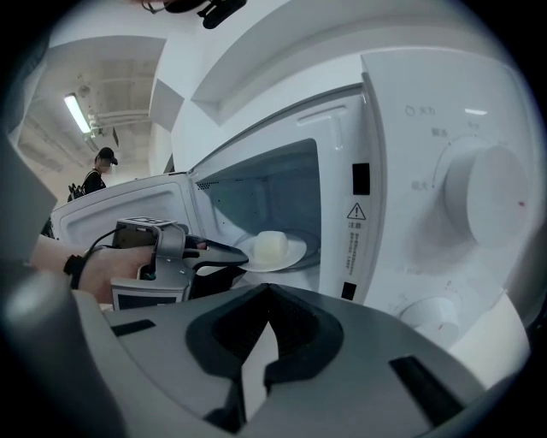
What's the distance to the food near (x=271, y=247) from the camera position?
The range from the camera to the food near (x=271, y=247) is 22.8 cm.

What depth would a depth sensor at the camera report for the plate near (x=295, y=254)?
The estimated depth of the plate near (x=295, y=254) from the camera is 22.4 cm.

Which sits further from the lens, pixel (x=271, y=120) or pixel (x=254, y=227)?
Comparing pixel (x=254, y=227) with pixel (x=271, y=120), the object at greater depth is pixel (x=254, y=227).

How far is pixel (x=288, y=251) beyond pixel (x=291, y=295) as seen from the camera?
From the viewpoint, pixel (x=288, y=251) is farther than pixel (x=291, y=295) by approximately 14.5 cm.

